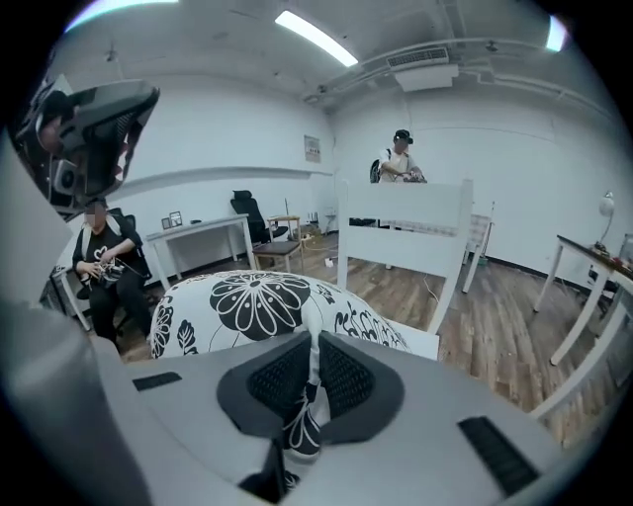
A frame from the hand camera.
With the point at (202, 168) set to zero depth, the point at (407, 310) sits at -0.56 m.
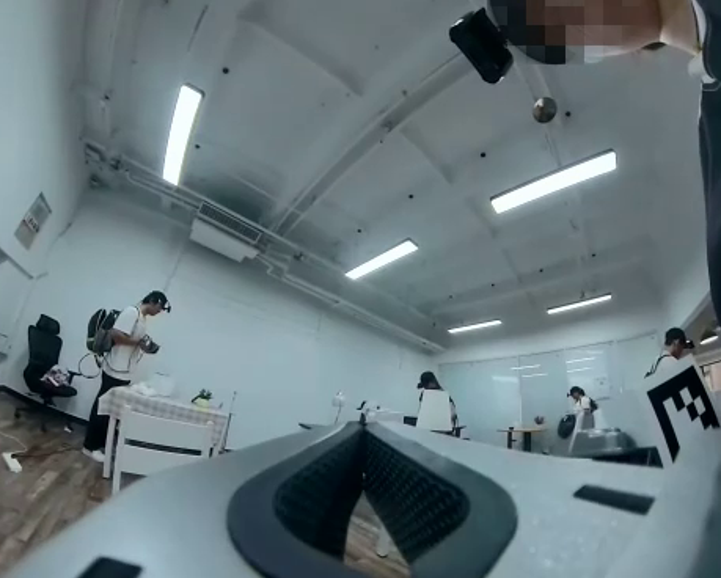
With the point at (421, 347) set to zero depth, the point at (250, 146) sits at -4.08 m.
